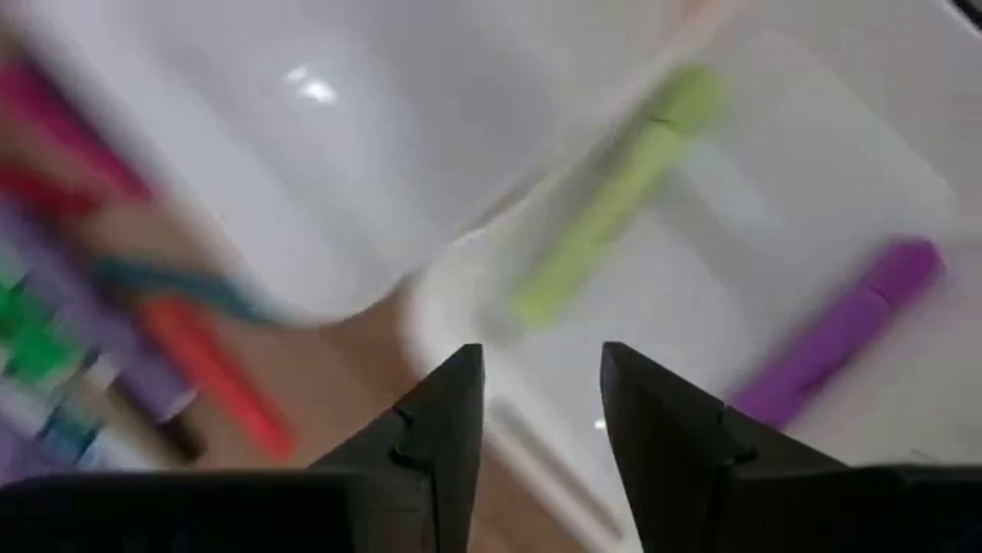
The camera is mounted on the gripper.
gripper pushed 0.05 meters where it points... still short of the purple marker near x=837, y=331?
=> Yes.
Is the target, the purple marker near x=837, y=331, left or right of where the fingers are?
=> Right.
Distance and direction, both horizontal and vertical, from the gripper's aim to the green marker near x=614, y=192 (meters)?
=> 0.033 meters to the right, 0.019 meters up.
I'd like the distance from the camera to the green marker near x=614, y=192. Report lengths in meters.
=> 0.189 meters.
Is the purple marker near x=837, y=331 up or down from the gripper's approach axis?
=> Down.
